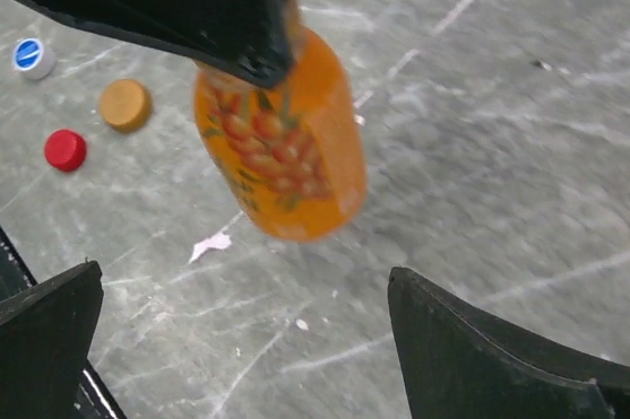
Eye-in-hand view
With x increasing to the right across the image, is the x-coordinate of the cap at column 63, row 143 greater than that of the orange bottle at column 281, row 132?

no

If some code reports x(the cap at column 63, row 143) > x(the orange bottle at column 281, row 132) for this photo, which way across the image, right or left, does its x-axis run?

left

If a ripple spread out evenly in all directions from the camera, which object would it pass first, the orange bottle at column 281, row 132 or the cap at column 63, row 143?

the orange bottle

